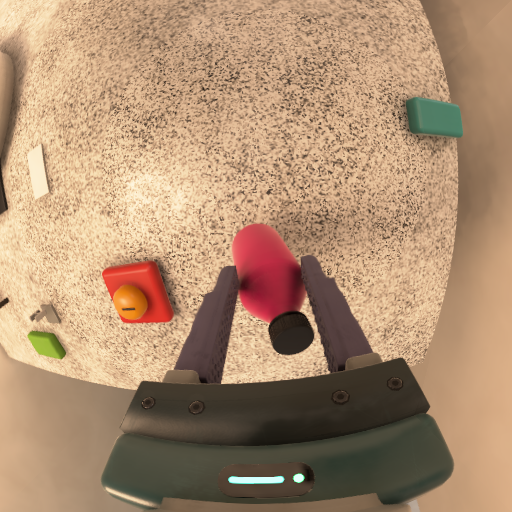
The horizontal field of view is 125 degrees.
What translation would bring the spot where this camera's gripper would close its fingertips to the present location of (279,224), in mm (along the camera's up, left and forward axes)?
(50, -20, 124)

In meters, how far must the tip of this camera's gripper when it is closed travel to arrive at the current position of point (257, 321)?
0.20

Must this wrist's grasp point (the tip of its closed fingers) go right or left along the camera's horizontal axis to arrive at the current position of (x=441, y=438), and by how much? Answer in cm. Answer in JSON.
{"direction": "right", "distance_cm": 3.0}

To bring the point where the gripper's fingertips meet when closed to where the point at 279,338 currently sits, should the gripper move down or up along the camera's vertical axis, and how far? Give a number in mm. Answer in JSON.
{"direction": "down", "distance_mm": 35}

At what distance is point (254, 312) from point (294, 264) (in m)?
0.04

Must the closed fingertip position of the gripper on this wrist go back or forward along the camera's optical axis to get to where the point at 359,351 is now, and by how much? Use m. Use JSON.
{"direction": "back", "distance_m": 0.095}

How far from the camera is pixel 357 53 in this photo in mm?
200

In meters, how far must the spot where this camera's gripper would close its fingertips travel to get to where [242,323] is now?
0.21

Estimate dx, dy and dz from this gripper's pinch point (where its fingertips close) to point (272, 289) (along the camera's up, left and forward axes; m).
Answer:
(-0.011, -0.001, -0.016)

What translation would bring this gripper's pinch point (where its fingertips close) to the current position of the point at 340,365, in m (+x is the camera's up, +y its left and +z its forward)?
(-0.026, -0.019, -0.098)

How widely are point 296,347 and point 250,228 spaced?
12.9 cm

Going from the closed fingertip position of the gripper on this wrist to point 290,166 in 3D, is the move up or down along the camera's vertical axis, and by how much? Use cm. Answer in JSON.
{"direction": "up", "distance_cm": 11.8}

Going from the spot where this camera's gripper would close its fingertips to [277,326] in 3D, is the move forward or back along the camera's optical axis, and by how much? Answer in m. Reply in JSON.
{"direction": "back", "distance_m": 0.040}

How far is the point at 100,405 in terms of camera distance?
3.176 ft

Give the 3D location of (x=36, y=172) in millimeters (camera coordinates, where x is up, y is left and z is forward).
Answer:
(144, 378, 259)

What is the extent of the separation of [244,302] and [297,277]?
42 millimetres

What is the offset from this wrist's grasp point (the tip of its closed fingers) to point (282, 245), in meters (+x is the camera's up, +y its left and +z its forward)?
(0.020, -0.013, 0.028)

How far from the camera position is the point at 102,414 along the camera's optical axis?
3.128 ft

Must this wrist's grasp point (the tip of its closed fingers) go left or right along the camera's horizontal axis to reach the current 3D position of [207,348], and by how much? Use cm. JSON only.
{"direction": "left", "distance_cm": 2.9}

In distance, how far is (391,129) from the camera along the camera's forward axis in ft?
0.78
